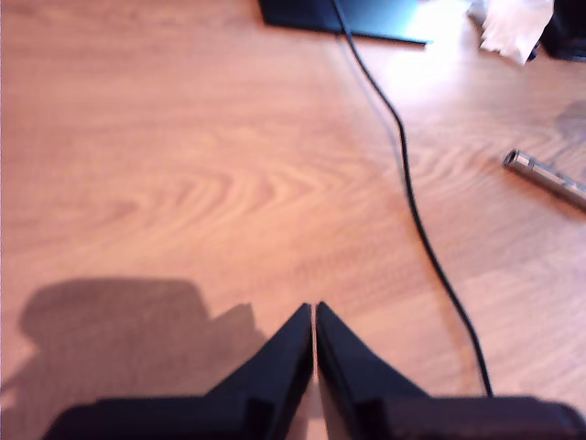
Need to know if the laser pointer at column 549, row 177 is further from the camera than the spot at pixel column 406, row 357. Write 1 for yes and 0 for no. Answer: 1
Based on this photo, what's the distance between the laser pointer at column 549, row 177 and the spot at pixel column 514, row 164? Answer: They're about 35 millimetres apart.
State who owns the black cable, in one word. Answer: Unknown
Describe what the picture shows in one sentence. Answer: A dark gripper reaches over a wood-grain surface with a black cable running across it, a metallic cylinder at the right, and a dark flat object and a crumpled white item near the top.
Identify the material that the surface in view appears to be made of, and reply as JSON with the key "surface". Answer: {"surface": "wood"}
